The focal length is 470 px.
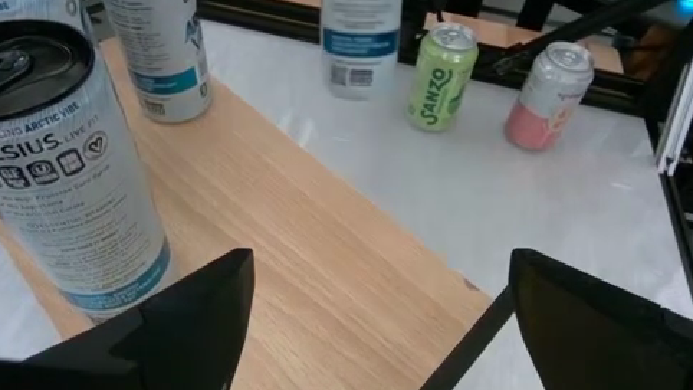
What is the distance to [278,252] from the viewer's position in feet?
0.98

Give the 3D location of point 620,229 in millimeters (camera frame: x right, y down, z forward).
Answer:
(310, 39, 531)

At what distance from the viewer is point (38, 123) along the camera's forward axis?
5.50 inches

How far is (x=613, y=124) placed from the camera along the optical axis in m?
0.65

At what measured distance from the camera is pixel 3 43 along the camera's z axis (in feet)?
0.51

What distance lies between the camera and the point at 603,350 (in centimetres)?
7.5

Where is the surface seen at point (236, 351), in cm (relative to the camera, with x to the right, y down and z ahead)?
(-2.2, 3.2, 9.5)

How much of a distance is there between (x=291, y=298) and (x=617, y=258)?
396 millimetres

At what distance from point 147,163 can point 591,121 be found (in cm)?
58.3

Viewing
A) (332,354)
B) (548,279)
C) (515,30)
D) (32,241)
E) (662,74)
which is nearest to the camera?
(548,279)

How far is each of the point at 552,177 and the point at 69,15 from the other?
1.743 ft

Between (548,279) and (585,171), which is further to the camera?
(585,171)

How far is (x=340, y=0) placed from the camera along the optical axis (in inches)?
11.68

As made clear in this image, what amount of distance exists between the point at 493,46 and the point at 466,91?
0.10 metres

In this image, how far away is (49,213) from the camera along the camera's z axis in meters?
0.17

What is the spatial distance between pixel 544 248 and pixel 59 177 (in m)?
0.47

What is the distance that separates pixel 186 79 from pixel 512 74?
1.626ft

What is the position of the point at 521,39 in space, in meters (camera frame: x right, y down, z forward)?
(0.284, -0.253, 0.756)

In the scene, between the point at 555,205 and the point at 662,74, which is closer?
the point at 555,205

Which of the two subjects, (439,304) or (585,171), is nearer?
(439,304)

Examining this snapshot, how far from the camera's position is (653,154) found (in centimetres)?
61.8

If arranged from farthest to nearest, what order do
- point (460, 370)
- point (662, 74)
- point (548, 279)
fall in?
1. point (662, 74)
2. point (460, 370)
3. point (548, 279)

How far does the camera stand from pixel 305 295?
0.28 metres
